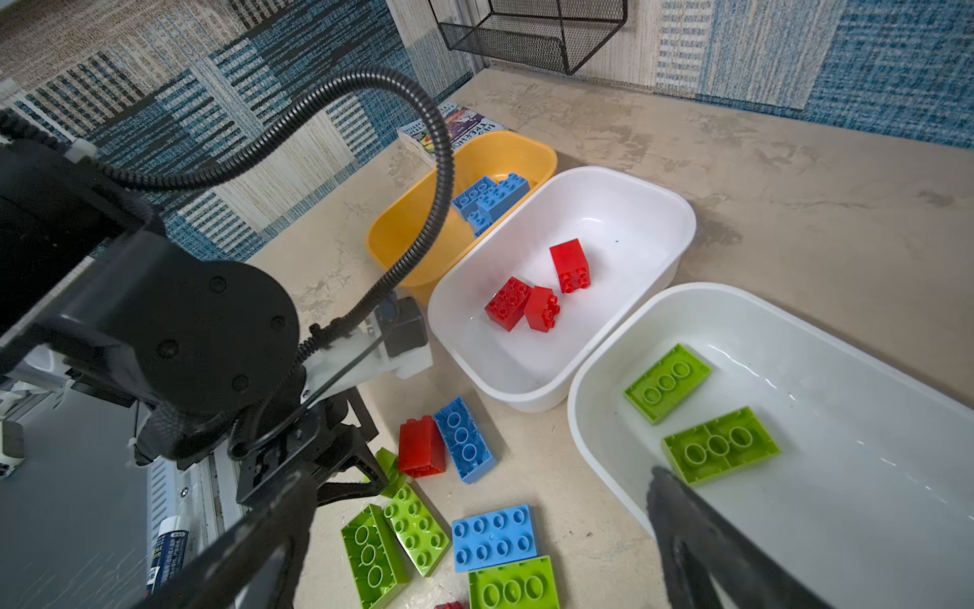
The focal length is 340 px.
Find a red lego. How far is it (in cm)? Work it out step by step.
Pixel: (421, 440)
Opposite edges: (399, 446), (445, 446)
Size in the image = 445 − 399 = 46 px
Real size ≈ 4.1 cm
Depth = focal length × real size / size in the image = 340 × 4.1 / 46 = 30.3 cm
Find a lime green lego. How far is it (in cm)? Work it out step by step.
Pixel: (424, 540)
Opposite edges: (392, 499), (439, 561)
Size in the image = √((439 − 392)² + (561 − 499)²) = 78 px
Real size ≈ 6.2 cm
Depth = focal length × real size / size in the image = 340 × 6.2 / 78 = 27.0 cm
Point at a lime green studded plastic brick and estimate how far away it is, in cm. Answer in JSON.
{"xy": [725, 445], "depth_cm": 23.8}
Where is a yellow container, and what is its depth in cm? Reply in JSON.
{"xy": [498, 153], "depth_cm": 49.6}
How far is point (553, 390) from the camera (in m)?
0.26
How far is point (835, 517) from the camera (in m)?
0.22
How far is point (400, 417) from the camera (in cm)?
36.1
